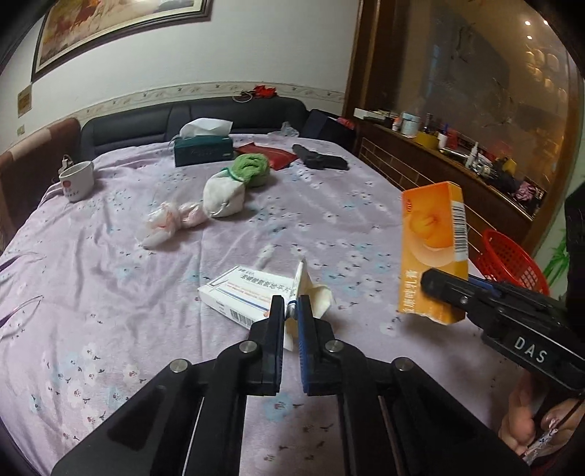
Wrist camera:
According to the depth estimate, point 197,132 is 0.47 metres from the camera.
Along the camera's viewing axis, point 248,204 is 0.35 metres out.
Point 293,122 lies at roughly 1.39 metres from the camera.
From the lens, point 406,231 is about 0.16 metres away.
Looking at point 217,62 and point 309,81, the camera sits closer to point 217,62.
